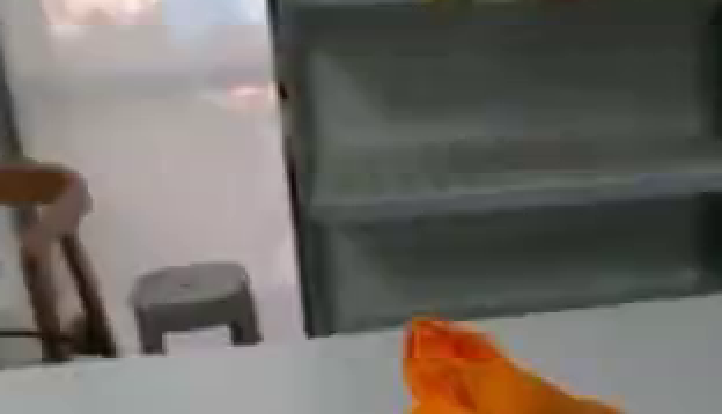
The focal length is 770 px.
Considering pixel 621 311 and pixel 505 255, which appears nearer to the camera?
pixel 621 311

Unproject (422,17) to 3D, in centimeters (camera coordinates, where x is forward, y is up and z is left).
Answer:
(163.1, 39.3, -13.4)

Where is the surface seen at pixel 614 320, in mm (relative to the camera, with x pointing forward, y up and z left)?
(653, -100, -226)

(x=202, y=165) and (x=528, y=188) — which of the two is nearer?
(x=528, y=188)

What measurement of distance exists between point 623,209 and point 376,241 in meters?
0.575

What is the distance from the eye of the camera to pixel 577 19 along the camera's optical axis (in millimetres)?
1636

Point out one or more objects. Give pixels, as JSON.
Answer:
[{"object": "T-shirt", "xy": [484, 408]}]

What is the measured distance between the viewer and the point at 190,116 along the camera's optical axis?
1.914 metres

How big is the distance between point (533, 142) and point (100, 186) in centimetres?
105.3

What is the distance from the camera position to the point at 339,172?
5.071ft

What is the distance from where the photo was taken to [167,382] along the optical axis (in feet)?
2.039

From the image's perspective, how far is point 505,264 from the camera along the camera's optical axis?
174.0 centimetres

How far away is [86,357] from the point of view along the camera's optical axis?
65.64 inches

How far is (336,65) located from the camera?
5.440 feet

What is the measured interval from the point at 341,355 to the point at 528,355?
157 mm

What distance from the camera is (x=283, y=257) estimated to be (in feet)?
6.531

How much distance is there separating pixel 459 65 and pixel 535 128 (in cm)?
22.0

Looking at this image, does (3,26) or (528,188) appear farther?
(3,26)
